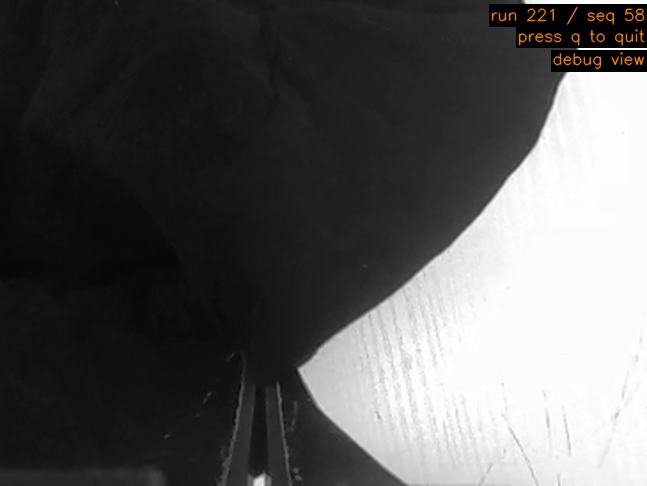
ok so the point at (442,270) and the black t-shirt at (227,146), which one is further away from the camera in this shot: the point at (442,270)
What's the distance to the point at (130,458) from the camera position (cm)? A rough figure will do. 21cm
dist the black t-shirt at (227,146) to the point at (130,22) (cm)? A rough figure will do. 5cm
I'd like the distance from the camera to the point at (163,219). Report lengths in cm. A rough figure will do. 19cm
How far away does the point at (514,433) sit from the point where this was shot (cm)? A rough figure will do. 28cm
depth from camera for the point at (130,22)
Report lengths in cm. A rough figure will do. 20cm
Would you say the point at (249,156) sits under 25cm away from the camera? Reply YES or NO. YES
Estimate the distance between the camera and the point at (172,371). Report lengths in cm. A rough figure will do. 22cm
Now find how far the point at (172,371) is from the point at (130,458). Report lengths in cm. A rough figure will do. 3cm
